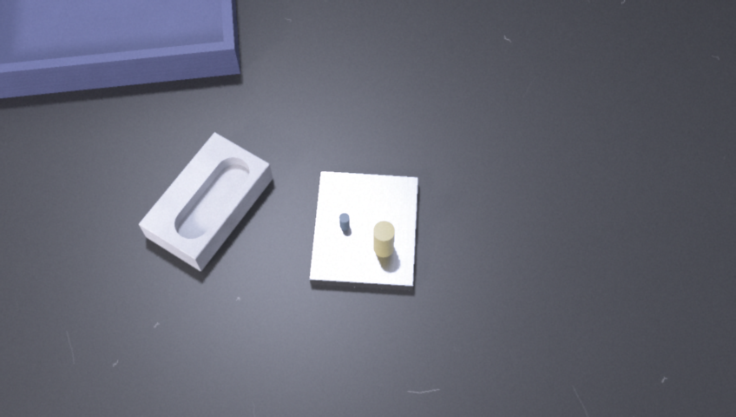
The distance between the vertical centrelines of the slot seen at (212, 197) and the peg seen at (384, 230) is 0.109m.
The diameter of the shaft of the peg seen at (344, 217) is 0.007m.
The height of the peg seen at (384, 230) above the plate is 0.025m.
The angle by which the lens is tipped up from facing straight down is 26°.
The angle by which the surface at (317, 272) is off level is 0°.
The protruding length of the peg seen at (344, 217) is 0.012m.
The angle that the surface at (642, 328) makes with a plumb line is 90°.
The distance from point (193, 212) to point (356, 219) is 0.101m.
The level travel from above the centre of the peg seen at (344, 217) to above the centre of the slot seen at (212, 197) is 0.082m.
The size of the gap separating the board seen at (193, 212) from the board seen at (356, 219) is 0.031m.
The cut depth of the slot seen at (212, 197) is 0.009m.
